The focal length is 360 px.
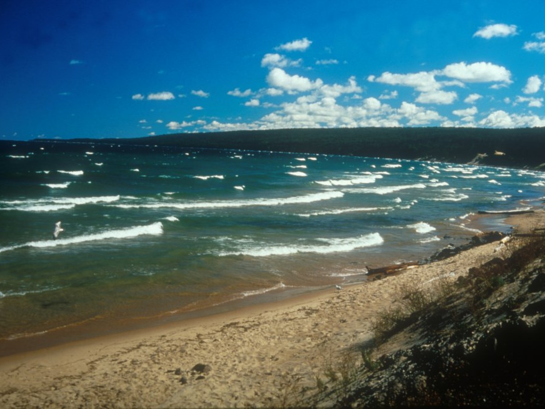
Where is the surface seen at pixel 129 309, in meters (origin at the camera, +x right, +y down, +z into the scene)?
(-3.96, 2.90, 9.93)

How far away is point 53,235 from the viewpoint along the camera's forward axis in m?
16.8

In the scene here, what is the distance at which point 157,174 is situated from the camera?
48.6 metres

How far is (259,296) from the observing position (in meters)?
11.1

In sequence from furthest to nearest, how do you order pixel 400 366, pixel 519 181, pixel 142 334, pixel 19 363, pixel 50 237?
pixel 519 181 → pixel 50 237 → pixel 142 334 → pixel 19 363 → pixel 400 366

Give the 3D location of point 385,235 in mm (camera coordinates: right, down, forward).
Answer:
(6155, 1681, 19289)

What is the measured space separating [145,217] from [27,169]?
3444 cm

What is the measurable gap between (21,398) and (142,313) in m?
3.98

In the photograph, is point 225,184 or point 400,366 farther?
point 225,184

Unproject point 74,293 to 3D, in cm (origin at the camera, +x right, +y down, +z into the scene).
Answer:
(-590, 265, 1072)

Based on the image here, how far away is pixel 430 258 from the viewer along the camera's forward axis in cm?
1420

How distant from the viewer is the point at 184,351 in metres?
7.33

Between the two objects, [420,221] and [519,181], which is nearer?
[420,221]

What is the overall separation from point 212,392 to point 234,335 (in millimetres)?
2438

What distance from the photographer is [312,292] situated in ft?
37.6

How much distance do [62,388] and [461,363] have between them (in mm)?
6207

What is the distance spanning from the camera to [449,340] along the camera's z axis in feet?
15.0

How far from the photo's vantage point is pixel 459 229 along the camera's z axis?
20800 millimetres

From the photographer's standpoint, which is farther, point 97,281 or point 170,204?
point 170,204

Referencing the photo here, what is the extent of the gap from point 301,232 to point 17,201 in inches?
807

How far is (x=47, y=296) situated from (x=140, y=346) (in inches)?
177

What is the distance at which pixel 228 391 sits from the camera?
5580 millimetres

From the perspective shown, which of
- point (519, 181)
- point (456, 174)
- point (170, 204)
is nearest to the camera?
point (170, 204)
